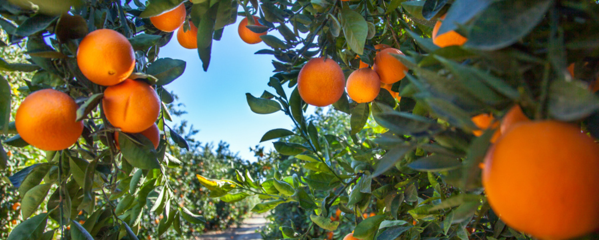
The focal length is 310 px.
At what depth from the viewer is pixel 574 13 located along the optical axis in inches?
13.0

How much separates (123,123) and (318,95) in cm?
44

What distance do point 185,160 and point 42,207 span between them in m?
4.31

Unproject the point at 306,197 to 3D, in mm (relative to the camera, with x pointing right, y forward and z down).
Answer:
(24, 984, 248)

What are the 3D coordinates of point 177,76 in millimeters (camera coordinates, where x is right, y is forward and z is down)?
(-277, 702, -99)

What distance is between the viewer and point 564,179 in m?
0.28

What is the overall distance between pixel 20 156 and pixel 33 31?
3.77 m

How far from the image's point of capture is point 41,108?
57cm

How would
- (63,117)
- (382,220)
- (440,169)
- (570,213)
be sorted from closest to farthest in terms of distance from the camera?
1. (570,213)
2. (440,169)
3. (63,117)
4. (382,220)

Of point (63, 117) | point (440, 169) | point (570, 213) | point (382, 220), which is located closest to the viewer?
point (570, 213)

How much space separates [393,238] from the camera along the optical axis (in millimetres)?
781

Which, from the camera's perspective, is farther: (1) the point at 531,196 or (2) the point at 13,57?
(2) the point at 13,57

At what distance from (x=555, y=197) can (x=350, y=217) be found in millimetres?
2241

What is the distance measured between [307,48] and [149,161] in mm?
513

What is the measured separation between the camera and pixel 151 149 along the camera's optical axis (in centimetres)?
63

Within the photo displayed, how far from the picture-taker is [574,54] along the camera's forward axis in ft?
1.09

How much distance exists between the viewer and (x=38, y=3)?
573mm

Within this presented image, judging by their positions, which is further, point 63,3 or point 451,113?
point 63,3

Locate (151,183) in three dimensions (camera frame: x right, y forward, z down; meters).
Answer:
(-0.46, 0.95, 0.20)

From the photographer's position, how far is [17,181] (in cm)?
75

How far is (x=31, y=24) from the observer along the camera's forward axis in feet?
1.87

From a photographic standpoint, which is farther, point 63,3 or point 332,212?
point 332,212

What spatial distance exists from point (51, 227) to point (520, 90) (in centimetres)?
436
